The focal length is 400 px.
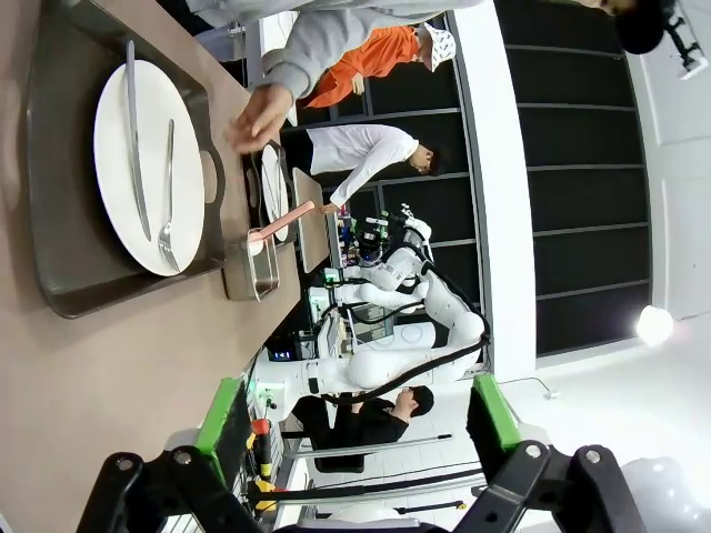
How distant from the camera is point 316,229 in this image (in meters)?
2.67

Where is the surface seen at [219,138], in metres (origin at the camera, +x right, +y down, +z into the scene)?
(-0.250, -0.251, 0.697)

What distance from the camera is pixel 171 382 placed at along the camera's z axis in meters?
0.44

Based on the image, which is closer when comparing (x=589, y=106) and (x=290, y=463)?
(x=290, y=463)

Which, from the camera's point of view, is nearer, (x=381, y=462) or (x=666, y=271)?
(x=381, y=462)

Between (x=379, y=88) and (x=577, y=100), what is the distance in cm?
264.2

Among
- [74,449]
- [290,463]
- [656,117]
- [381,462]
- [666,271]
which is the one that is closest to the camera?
[74,449]

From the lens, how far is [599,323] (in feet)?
16.52

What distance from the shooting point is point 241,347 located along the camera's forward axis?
0.70m

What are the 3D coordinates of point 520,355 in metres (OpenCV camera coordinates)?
(2.264, 1.131, 5.092)

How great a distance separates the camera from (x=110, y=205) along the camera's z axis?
1.083 feet

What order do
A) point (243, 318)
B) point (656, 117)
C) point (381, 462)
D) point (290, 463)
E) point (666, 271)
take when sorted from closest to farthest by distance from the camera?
point (243, 318)
point (290, 463)
point (381, 462)
point (656, 117)
point (666, 271)

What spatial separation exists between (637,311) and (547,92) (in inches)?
134.80

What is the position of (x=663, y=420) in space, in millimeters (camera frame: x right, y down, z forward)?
(3358, 1600, 3242)

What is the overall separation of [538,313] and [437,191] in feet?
6.96

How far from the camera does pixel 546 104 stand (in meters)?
4.46

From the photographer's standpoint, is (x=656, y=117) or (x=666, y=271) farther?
(x=666, y=271)

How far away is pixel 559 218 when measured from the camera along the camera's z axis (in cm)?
472.5

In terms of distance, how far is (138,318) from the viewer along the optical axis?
38.9 centimetres

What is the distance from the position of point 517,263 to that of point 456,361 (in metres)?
4.08

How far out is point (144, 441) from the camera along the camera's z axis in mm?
356

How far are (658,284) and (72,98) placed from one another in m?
6.43

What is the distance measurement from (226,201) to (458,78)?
4.63m
